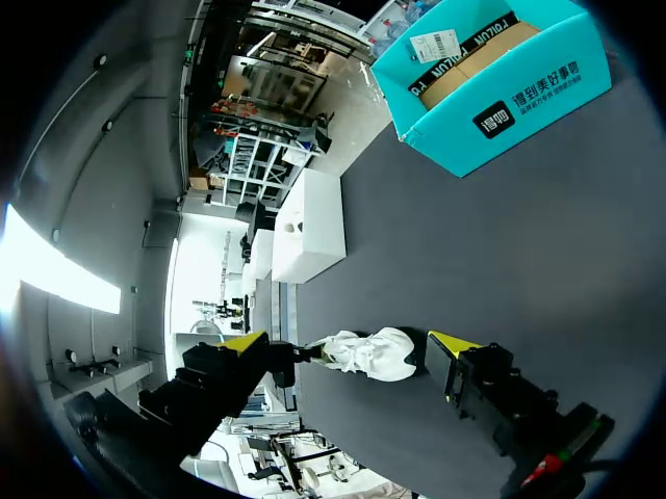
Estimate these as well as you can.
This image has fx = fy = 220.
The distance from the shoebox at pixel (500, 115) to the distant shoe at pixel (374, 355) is 42.9 centimetres.
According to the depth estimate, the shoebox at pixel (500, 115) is 19.6 centimetres from the camera.
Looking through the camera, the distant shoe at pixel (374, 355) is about 35.6 centimetres away.
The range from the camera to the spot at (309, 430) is 161.2 centimetres.
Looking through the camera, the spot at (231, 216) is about 447.5 centimetres away.
